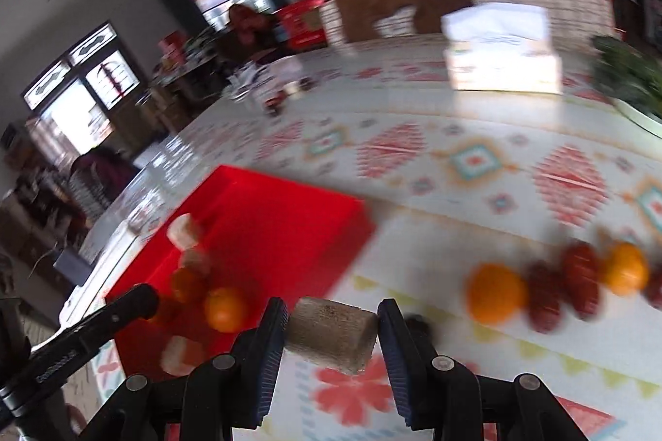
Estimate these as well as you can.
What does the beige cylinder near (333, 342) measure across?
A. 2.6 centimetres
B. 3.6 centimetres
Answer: B
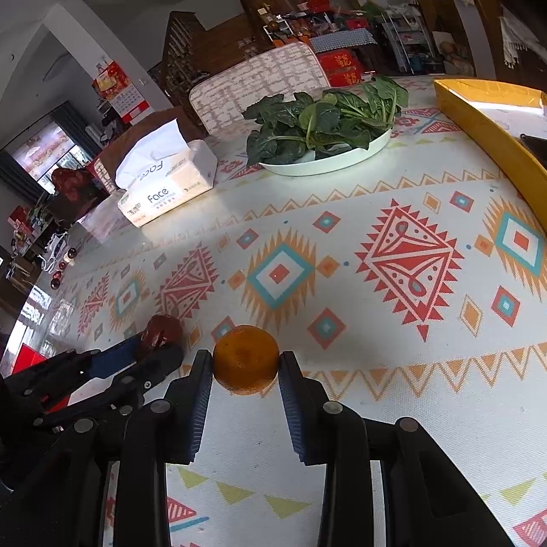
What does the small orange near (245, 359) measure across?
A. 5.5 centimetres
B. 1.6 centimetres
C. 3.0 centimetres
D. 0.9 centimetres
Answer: C
